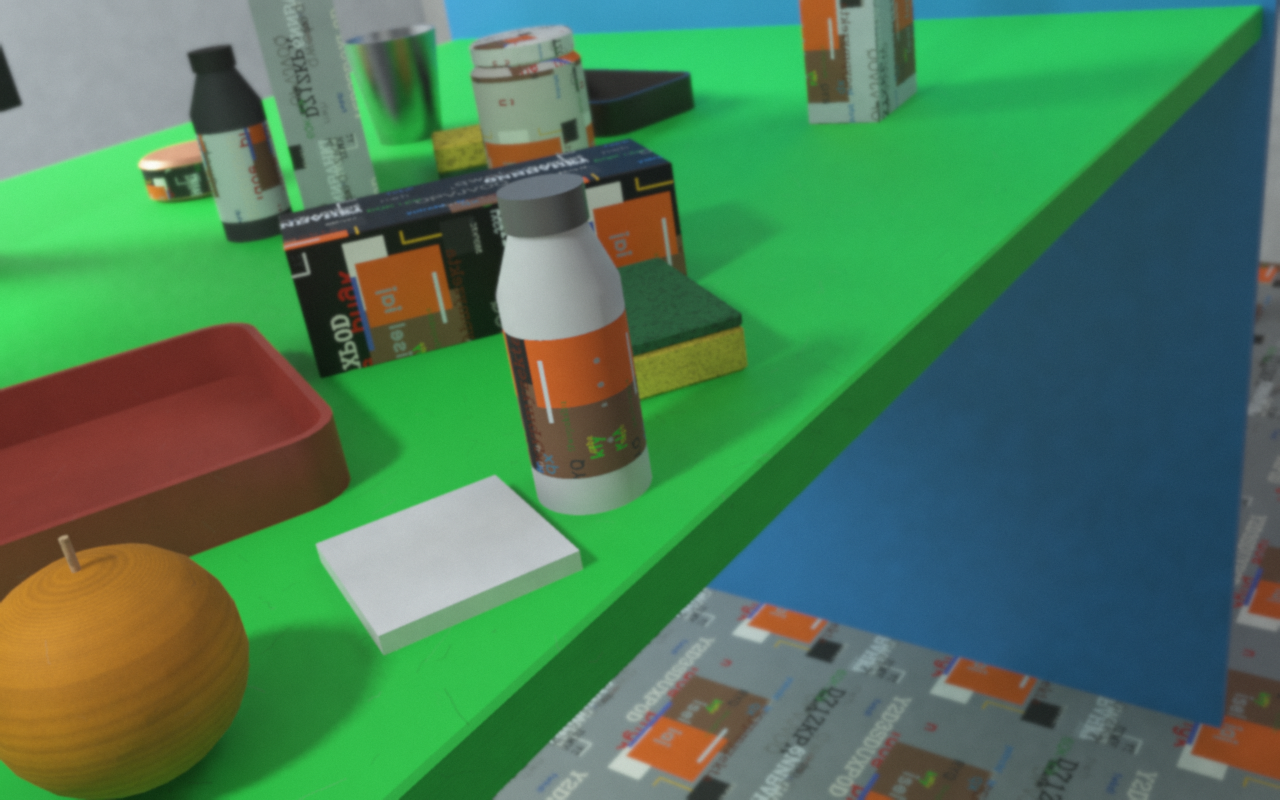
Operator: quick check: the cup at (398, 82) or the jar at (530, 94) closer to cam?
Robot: the jar
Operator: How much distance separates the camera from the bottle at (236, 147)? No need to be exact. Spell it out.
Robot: eighty-two centimetres
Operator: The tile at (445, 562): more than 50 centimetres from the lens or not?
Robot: no
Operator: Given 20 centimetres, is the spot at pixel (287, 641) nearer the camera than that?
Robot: no
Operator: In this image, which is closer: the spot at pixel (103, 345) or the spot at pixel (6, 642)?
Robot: the spot at pixel (6, 642)
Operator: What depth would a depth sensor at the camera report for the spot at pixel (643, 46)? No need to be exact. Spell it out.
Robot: one hundred thirty-eight centimetres
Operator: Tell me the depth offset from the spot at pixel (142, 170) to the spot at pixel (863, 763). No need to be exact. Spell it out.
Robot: forty-seven centimetres
